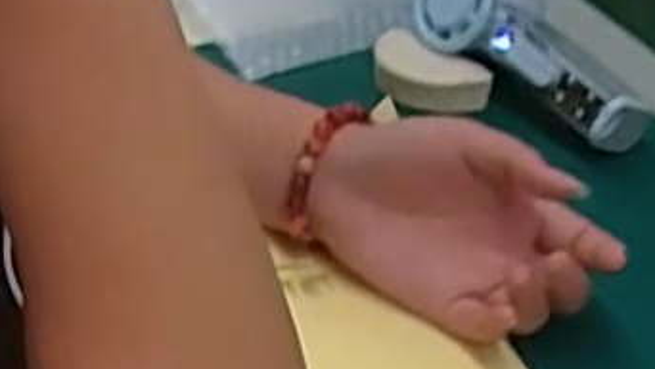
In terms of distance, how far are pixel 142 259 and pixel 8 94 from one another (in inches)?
2.35

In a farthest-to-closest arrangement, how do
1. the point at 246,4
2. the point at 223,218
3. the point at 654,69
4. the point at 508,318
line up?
the point at 246,4 → the point at 654,69 → the point at 508,318 → the point at 223,218

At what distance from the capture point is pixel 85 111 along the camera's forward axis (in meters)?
0.303

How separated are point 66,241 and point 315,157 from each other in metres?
0.239

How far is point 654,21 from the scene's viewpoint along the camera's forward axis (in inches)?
55.59

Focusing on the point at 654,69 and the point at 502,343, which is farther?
the point at 654,69

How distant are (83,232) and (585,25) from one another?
0.431m

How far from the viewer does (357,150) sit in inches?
20.94

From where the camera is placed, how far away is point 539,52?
0.661 metres

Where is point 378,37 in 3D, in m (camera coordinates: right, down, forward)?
(0.031, -0.091, 0.720)

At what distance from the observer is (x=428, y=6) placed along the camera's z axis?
2.248 feet

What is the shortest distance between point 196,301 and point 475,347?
228mm

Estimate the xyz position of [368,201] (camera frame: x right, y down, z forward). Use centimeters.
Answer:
(1.8, 0.8, 52.6)

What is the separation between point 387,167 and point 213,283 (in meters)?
0.243

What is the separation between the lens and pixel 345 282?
53.3 centimetres

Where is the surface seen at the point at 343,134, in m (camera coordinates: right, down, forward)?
(0.007, -0.023, 0.536)

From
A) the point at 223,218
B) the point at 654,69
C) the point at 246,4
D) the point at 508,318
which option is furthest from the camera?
the point at 246,4

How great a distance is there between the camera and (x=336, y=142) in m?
0.535

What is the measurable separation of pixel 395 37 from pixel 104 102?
436mm

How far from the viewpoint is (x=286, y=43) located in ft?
2.347

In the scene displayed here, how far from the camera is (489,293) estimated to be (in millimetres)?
506

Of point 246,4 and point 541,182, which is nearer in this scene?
point 541,182

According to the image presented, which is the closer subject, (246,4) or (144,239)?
(144,239)
